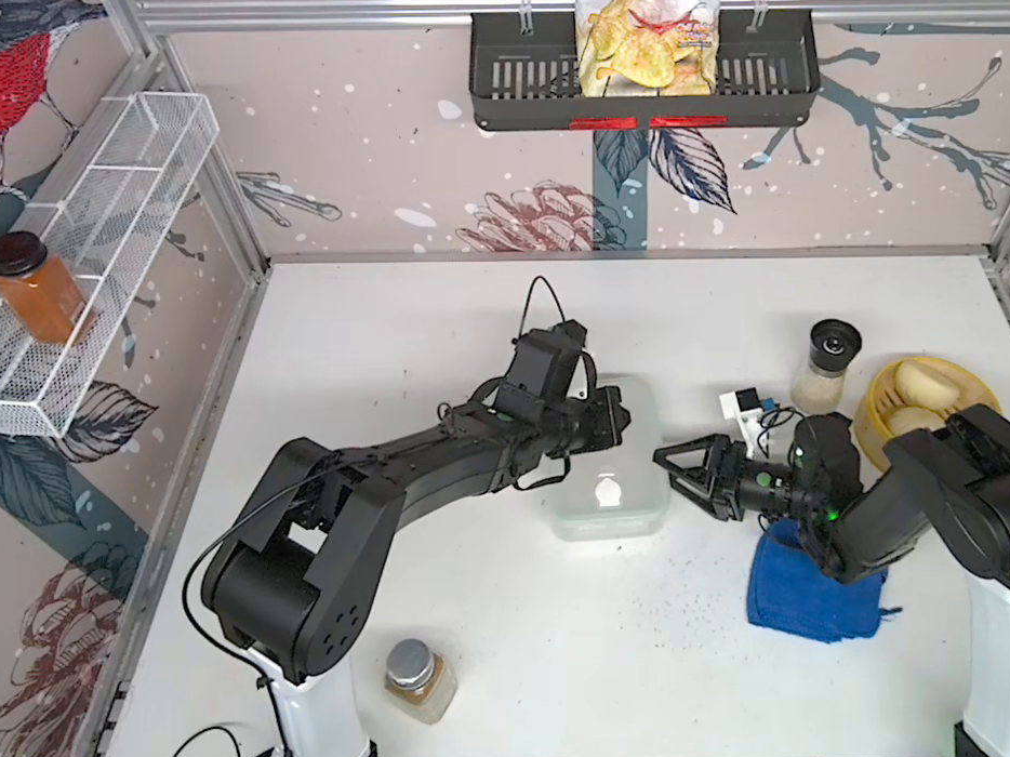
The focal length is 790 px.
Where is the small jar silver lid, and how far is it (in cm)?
(411, 664), 74.0 cm
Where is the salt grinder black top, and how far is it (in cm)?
(835, 344), 97.7 cm
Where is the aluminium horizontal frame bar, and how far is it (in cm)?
(180, 10), 95.6 cm
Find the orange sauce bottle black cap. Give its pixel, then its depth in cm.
(36, 290), 67.3 cm
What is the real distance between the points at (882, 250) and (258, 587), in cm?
107.5
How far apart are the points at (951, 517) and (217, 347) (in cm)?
102.7
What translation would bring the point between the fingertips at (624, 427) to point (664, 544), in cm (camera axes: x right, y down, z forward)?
4.7, 13.6, -1.6
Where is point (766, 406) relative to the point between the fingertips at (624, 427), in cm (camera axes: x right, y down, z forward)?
16.7, -2.8, -1.8
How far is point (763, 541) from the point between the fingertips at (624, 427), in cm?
20.8
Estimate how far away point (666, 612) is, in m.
0.879
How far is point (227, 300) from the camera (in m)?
1.222
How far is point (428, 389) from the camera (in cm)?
107.4
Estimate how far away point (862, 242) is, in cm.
127.6
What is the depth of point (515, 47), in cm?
94.2
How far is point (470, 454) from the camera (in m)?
0.637
